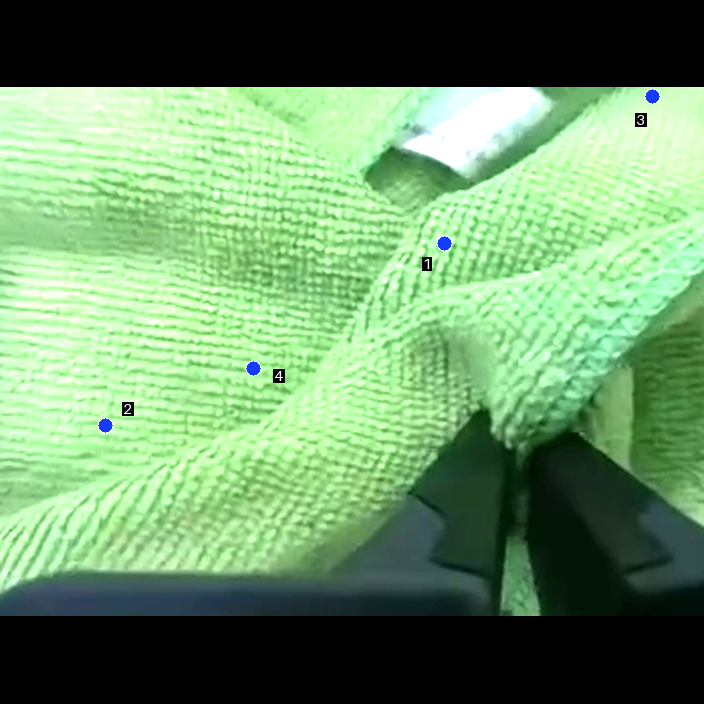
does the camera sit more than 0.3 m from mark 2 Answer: No.
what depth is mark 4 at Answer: 0.121 m.
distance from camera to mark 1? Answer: 0.107 m.
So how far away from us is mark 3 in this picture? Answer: 0.114 m.
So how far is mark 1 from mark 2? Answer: 0.066 m.
